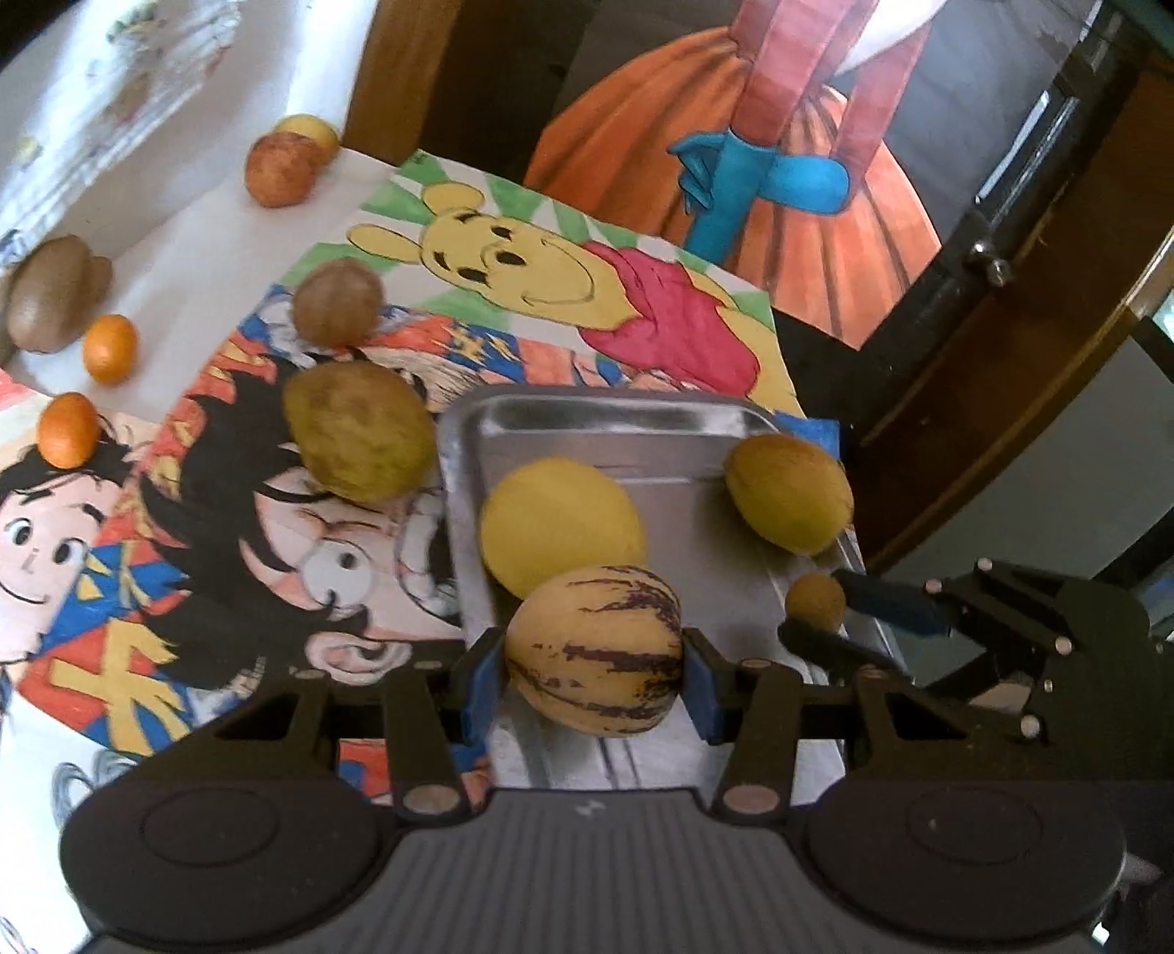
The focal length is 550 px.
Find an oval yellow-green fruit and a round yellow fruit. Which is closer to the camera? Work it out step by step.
Oval yellow-green fruit: pixel (789, 492), depth: about 23.6 cm
Round yellow fruit: pixel (560, 524), depth: about 18.0 cm
Depths: 18.0 < 23.6
Closer to the camera: round yellow fruit
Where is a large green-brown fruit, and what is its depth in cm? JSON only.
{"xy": [358, 431], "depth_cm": 17.2}
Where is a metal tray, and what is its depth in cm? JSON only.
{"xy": [610, 420], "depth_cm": 27.9}
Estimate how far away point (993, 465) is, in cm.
62.4
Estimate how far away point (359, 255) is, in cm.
30.8
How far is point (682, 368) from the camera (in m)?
0.354
